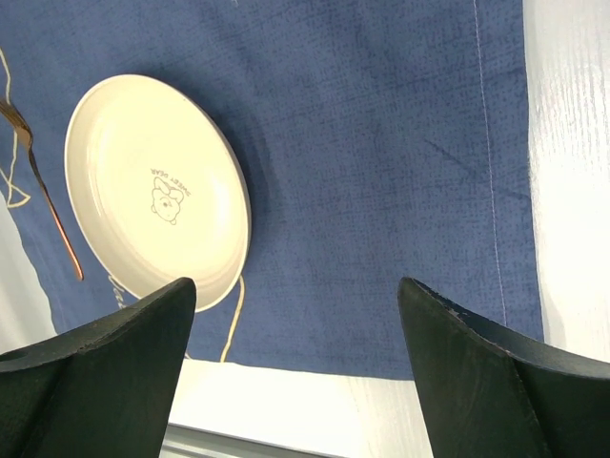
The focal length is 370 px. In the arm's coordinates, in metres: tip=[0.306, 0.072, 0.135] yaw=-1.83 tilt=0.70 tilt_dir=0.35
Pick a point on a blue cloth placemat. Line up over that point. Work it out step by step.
Blue cloth placemat: at (372, 118)
Going straight down, the gripper lands at: (375, 213)
Error right in the picture: about -0.006 m
Error up in the picture: about 0.061 m
Picture right, in the arm's axes = (cos(yaw), sin(yaw)) = (cos(-1.83), sin(-1.83)) = (-0.256, -0.967)
Picture up, in the arm's axes = (-sin(yaw), cos(yaw)) = (0.967, -0.256)
Move = error right * picture right + error up * picture up = -0.006 * (-0.256, -0.967) + 0.061 * (0.967, -0.256) = (0.061, -0.010) m
Goal = tip + move = (0.306, 0.072) + (0.061, -0.010) = (0.367, 0.062) m
Length of the move = sqrt(0.061^2 + (-0.010)^2) = 0.062 m
Lined up before moving (within 0.02 m)? 0.062 >= 0.02, so no
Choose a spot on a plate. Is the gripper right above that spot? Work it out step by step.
Plate: at (157, 191)
Going straight down, the gripper lands at: (375, 213)
Error right in the picture: about -0.194 m
Error up in the picture: about -0.003 m
Picture right, in the arm's axes = (cos(yaw), sin(yaw)) = (cos(-1.83), sin(-1.83)) = (-0.256, -0.967)
Picture up, in the arm's axes = (-sin(yaw), cos(yaw)) = (0.967, -0.256)
Move = error right * picture right + error up * picture up = -0.194 * (-0.256, -0.967) + (-0.003) * (0.967, -0.256) = (0.047, 0.188) m
Goal = tip + move = (0.306, 0.072) + (0.047, 0.188) = (0.353, 0.260) m
Length of the move = sqrt(0.047^2 + 0.188^2) = 0.194 m
Lined up (within 0.02 m)? 0.194 >= 0.02, so no
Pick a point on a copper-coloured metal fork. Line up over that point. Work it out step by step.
Copper-coloured metal fork: at (24, 133)
Going straight down, the gripper lands at: (375, 213)
Error right in the picture: about -0.376 m
Error up in the picture: about 0.041 m
Picture right, in the arm's axes = (cos(yaw), sin(yaw)) = (cos(-1.83), sin(-1.83)) = (-0.256, -0.967)
Picture up, in the arm's axes = (-sin(yaw), cos(yaw)) = (0.967, -0.256)
Move = error right * picture right + error up * picture up = -0.376 * (-0.256, -0.967) + 0.041 * (0.967, -0.256) = (0.136, 0.353) m
Goal = tip + move = (0.306, 0.072) + (0.136, 0.353) = (0.442, 0.425) m
Length of the move = sqrt(0.136^2 + 0.353^2) = 0.378 m
Lined up before moving (within 0.02 m)? 0.378 >= 0.02, so no
